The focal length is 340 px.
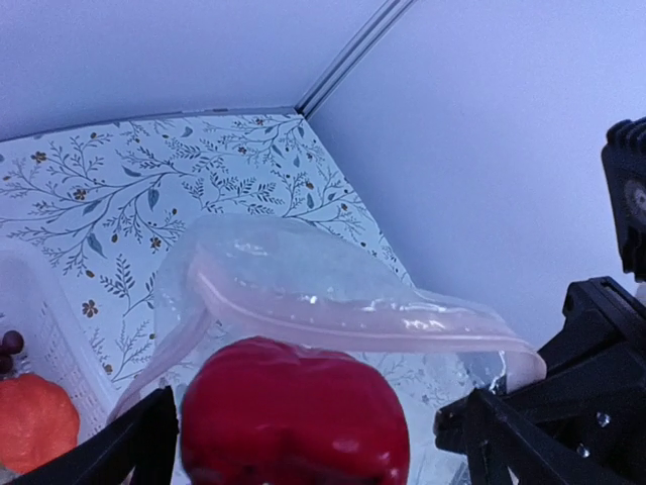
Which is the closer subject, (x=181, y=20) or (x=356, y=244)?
(x=181, y=20)

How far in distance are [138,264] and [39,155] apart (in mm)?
185

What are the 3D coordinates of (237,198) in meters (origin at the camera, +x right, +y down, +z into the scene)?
(-0.112, -0.054, 0.460)

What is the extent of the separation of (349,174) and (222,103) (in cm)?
29.6

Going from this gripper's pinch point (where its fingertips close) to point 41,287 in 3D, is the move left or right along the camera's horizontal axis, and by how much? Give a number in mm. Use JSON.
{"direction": "left", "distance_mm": 191}

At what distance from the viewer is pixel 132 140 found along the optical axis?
39.4 cm

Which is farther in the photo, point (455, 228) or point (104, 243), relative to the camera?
point (455, 228)

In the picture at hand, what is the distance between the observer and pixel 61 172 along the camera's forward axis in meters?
0.31

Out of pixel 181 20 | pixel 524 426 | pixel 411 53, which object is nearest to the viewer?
pixel 524 426

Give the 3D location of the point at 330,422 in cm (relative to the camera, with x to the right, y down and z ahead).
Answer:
(0.3, 4.8, 8.1)

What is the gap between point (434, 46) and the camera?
0.52 m

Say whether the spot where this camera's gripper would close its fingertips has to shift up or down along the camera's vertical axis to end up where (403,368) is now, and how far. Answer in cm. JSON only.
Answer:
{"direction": "down", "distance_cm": 14.7}

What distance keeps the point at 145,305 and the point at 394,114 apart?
0.53m

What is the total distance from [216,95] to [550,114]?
1.783 ft

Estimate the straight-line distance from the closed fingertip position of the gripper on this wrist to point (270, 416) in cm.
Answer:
2.0

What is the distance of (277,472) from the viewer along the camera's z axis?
77 millimetres

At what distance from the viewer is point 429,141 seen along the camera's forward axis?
0.58m

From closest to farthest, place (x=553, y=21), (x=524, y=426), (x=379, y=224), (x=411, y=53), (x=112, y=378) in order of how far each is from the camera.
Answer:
(x=524, y=426), (x=112, y=378), (x=553, y=21), (x=411, y=53), (x=379, y=224)

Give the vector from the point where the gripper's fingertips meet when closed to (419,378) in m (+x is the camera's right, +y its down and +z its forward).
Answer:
(0.158, 0.170, 0.406)

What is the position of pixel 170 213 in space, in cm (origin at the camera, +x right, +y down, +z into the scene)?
(-17.8, -2.9, 38.3)

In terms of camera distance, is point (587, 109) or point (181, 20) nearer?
point (181, 20)

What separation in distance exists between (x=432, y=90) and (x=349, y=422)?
59.4 centimetres

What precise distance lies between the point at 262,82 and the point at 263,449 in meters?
0.59

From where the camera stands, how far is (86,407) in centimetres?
19.9

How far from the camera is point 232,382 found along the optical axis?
86 millimetres

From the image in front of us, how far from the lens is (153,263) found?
34.2 cm

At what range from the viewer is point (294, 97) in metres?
0.67
